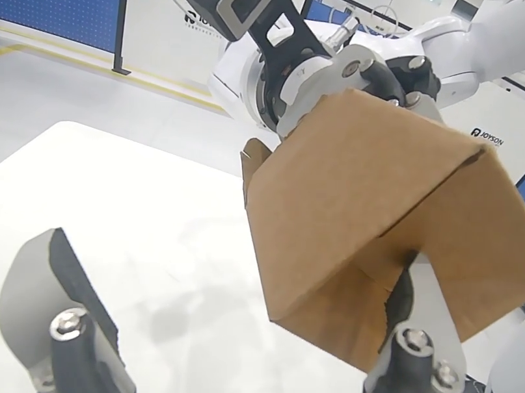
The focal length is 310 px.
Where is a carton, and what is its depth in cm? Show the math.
Location: (369, 214)
Edge pixels: (263, 292), (499, 160)
Apparent size = sqrt((499 - 263)^2 + (292 - 160)^2) = 270 px
Actual size: about 7.9 cm
Depth = focal length * actual size / apparent size = 310 * 7.9 / 270 = 9.1 cm
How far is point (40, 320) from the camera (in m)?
0.076
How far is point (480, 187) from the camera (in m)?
0.085
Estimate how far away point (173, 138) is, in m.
2.156
